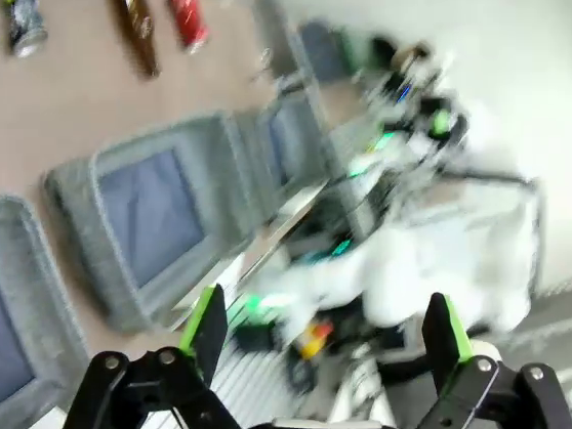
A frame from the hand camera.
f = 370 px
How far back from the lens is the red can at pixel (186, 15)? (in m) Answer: 0.631 m
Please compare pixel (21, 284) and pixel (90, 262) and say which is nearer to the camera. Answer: pixel (21, 284)
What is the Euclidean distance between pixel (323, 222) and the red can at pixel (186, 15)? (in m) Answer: 1.724 m
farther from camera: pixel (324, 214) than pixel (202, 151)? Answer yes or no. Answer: yes
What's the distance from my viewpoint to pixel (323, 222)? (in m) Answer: 2.245 m
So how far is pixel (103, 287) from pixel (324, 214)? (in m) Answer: 1.918 m
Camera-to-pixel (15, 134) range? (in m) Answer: 0.355 m
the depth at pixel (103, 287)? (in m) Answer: 0.383 m
